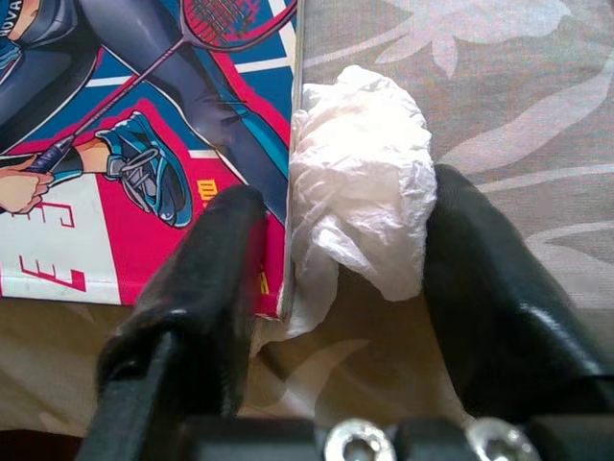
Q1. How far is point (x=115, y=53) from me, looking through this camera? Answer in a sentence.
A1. It's roughly 12.9 cm from the lens.

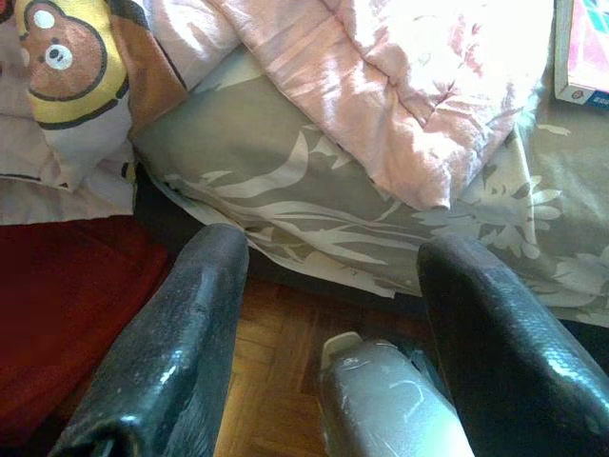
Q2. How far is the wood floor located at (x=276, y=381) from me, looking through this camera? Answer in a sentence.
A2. It's roughly 61.9 cm from the lens.

